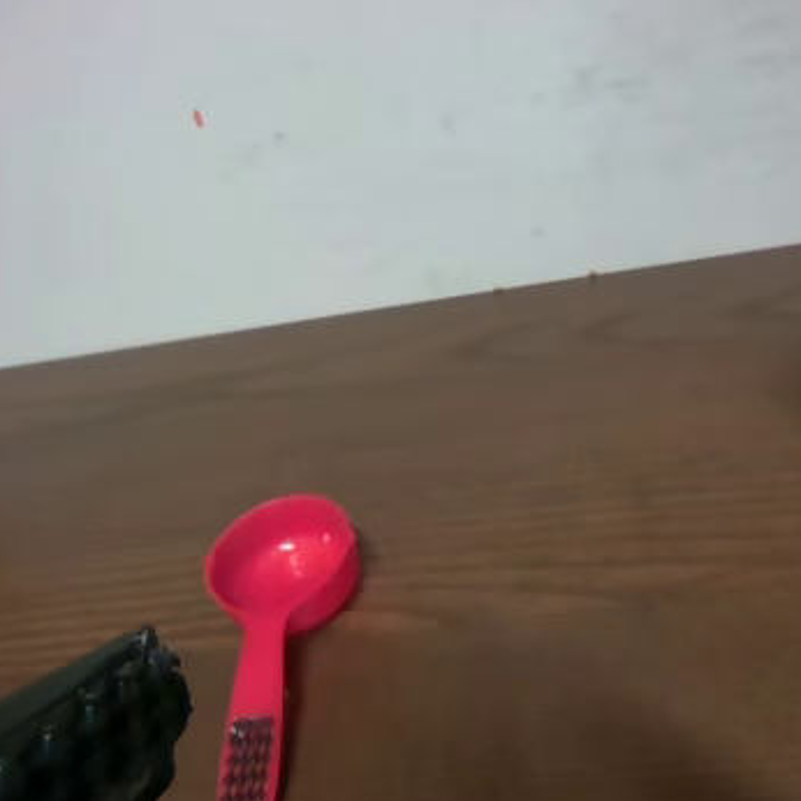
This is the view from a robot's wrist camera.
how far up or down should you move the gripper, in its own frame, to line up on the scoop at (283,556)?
5.6 in down
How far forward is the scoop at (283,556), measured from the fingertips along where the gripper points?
approximately 8.6 in
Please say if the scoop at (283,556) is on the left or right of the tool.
left
